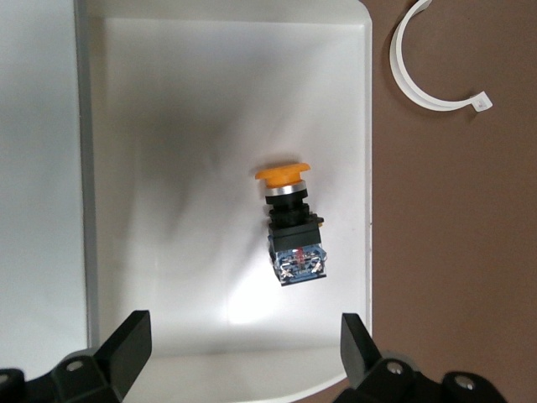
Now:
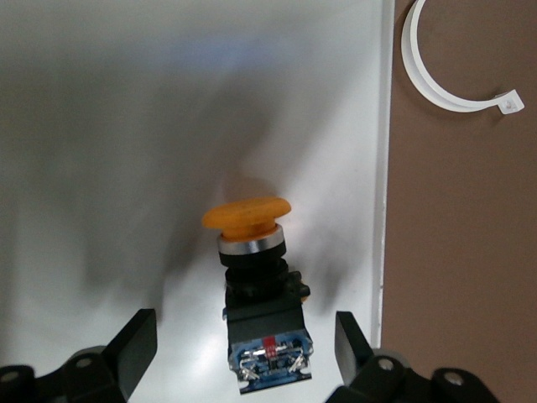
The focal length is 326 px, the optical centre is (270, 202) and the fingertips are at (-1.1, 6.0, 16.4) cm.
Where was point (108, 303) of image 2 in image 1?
[187, 225]
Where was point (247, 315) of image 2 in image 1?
[285, 234]
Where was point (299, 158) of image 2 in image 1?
[314, 139]
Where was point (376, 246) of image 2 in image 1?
[366, 196]
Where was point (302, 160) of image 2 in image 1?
[315, 141]
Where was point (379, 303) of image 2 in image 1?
[370, 235]
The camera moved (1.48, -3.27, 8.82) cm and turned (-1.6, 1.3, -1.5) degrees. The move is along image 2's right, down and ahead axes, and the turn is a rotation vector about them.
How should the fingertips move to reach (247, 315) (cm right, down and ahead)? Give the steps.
In image 1: (285, 234)
Lens distortion: small
Without the rotation = (285, 234) rotated by (1.6, -1.3, 1.5) degrees = (277, 225)
Shift in y = 225 - 315 = -90 px
Pixels from centre = 225 - 202 = 23 px
Depth = (focal length * move down - pixels from centre * move ahead) / shift = (326 * (-3.27) - 23 * 8.82) / (-90) = (-1066.02 - 202.86) / (-90) = -1268.88 / (-90) = 14.1 cm
Right of the camera = (x - centre x) * depth / focal length = (247 - 270) * 14.1 / 326 = -1.0 cm
Down from the camera = (y - centre y) * depth / focal length = (315 - 202) * 14.1 / 326 = 4.9 cm
From the fingertips = (right, down, depth) - fingertips = (-1.0, 4.9, 14.1) - (-1.1, 6.0, 16.4) = (0.1, -1.1, -2.3) cm
Would closing now pinch that exact spot? maybe
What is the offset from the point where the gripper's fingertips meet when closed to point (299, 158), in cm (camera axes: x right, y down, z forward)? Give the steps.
In image 1: (314, 139)
Lens distortion: small
Without the rotation = (314, 139) rotated by (1.6, -1.3, 1.5) degrees = (308, 131)
Shift in y = 131 - 158 = -27 px
Pixels from centre = 131 - 202 = -71 px
Depth = (focal length * move down - pixels from centre * move ahead) / shift = (326 * (-3.27) - (-71) * 8.82) / (-27) = (-1066.02 - (-626.22)) / (-27) = -439.8 / (-27) = 16.3 cm
Right of the camera = (x - centre x) * depth / focal length = (299 - 270) * 16.3 / 326 = 1.5 cm
Down from the camera = (y - centre y) * depth / focal length = (158 - 202) * 16.3 / 326 = -2.2 cm
From the fingertips = (right, down, depth) - fingertips = (1.5, -2.2, 16.3) - (-1.1, 6.0, 16.4) = (2.6, -8.2, -0.1) cm
Would closing now pinch that exact spot? no
